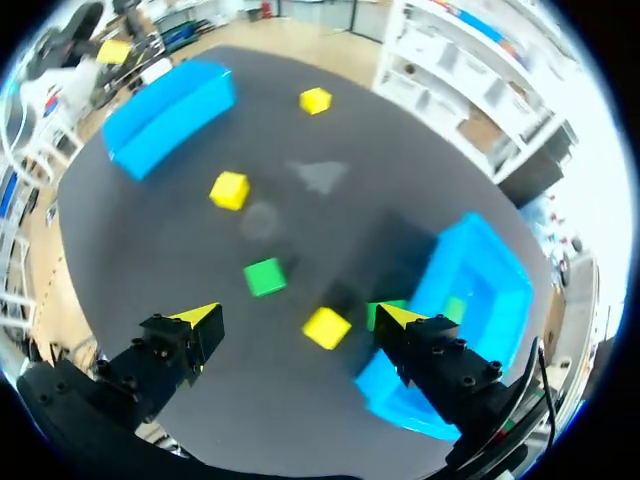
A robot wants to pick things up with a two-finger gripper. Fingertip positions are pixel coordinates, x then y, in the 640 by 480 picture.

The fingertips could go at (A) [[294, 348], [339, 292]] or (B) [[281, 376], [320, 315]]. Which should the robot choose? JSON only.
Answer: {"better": "A", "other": "finger_hits_object"}

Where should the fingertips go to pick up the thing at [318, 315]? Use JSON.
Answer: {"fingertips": [[303, 309], [345, 340]]}

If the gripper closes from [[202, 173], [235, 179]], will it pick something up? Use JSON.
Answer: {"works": false, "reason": "finger_hits_object"}

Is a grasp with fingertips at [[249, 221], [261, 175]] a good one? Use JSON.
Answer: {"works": false, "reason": "misses"}

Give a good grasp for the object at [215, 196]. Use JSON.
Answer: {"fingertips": [[209, 185], [260, 201]]}

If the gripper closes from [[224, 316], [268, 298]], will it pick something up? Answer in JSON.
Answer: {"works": false, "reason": "finger_hits_object"}

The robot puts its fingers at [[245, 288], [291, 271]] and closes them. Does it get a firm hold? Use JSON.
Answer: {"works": true}

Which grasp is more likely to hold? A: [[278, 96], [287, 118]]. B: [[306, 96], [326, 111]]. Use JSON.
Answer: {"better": "B", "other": "misses"}

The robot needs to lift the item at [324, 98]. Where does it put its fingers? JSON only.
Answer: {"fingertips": [[296, 102], [334, 105]]}

